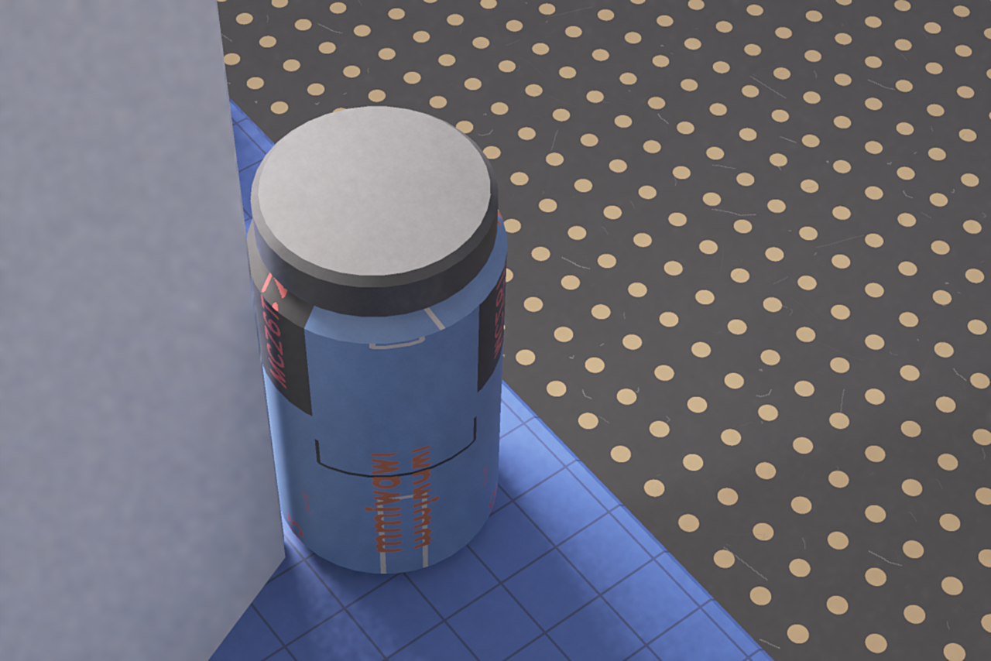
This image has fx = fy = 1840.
Prompt: Figure out whether pixel <882, 635> or the jar located at <381, 333> is nearer the camera.
Response: It looks like the jar located at <381, 333> is nearer.

Prompt: What's the camera's distance to pixel <261, 505>?
Response: Close to 50.3 cm.

Prompt: I'd like to know which is nearer the camera: pixel <95, 326> or pixel <613, 258>.
Response: Pixel <95, 326>, I think.

Prompt: Estimate the real-world distance between pixel <95, 326> and the jar located at <381, 333>.
Response: Estimated: 8.3 cm.

Prompt: In this picture, how far from the camera is pixel <1, 63>?
Response: Roughly 31.6 cm.

Prompt: Looking at this photo, what's the depth of pixel <766, 337>?
Response: 164.6 cm or so.

